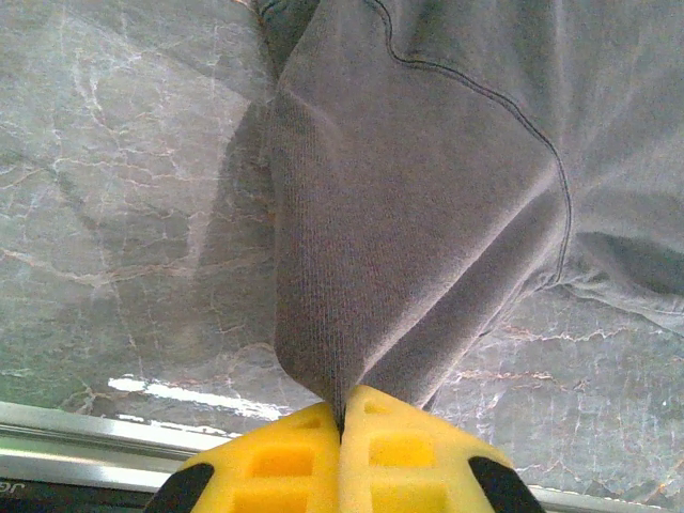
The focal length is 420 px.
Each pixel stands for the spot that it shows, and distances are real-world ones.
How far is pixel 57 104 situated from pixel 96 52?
2.4cm

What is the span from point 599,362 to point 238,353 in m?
0.24

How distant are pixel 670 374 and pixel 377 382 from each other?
26.3 cm

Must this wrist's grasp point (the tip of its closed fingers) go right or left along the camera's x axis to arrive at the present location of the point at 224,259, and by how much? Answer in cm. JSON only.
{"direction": "left", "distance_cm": 4.8}

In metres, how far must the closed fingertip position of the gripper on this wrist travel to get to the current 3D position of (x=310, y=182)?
0.09

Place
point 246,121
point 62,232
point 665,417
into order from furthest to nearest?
point 665,417 > point 246,121 > point 62,232

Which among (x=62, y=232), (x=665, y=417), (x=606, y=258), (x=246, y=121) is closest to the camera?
(x=62, y=232)

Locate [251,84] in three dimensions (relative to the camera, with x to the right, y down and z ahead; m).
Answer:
(-0.036, -0.073, 0.178)

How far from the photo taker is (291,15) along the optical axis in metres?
0.18

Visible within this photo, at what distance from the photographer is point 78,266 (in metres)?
0.16

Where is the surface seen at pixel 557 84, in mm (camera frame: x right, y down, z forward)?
(117, -91, 221)

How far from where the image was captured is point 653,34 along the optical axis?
0.800 feet

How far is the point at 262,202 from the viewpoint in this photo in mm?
182

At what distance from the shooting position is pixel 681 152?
25.8 cm

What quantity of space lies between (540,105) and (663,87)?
0.10 meters

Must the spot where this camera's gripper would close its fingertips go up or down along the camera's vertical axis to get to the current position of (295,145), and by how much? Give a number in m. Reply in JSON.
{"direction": "up", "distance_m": 0.077}

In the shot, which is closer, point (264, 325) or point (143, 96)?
point (143, 96)

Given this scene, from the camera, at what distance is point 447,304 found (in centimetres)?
19.6

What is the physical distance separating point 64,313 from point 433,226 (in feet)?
0.49

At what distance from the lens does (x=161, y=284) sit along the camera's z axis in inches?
6.61

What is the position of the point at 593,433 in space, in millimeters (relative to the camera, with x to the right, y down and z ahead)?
(171, 117, 277)

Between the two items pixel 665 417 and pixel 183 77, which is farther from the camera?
pixel 665 417

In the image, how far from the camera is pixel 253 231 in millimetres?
181

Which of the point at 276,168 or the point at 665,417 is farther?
the point at 665,417

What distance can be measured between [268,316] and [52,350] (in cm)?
8.2

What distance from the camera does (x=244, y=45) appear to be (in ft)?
0.58

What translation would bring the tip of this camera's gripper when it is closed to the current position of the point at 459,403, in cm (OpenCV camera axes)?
(6.6, 4.5, 13.6)
